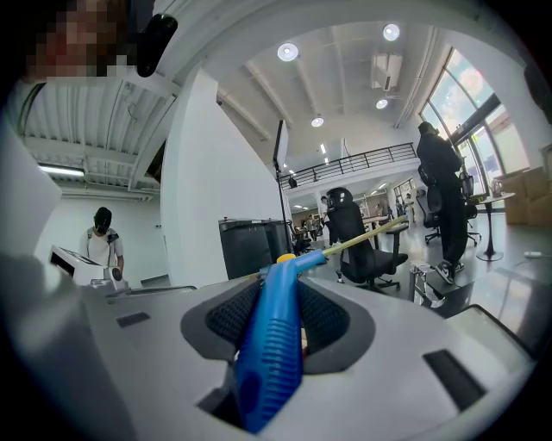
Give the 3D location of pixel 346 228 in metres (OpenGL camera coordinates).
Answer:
(0.578, -0.100, -1.031)

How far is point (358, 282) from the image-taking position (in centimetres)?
96.1

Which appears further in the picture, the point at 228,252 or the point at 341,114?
the point at 341,114

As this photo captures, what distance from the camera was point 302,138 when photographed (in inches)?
249.58

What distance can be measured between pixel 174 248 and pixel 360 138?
754.2cm

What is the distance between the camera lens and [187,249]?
536 millimetres

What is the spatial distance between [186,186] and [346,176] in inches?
236.61

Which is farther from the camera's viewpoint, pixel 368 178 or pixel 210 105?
pixel 368 178

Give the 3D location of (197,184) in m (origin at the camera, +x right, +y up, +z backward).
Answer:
(-0.440, 0.177, -0.642)

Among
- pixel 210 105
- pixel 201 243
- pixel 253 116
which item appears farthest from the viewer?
pixel 253 116

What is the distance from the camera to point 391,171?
13.764 feet

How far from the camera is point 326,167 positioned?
5946mm

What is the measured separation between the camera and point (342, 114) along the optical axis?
15.192 feet

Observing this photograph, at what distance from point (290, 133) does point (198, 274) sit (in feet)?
24.59

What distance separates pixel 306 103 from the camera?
15.403 feet

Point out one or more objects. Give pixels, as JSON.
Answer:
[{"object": "blue squeegee", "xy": [268, 349]}]

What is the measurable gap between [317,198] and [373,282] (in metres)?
5.19

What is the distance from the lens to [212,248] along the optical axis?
25.91 inches
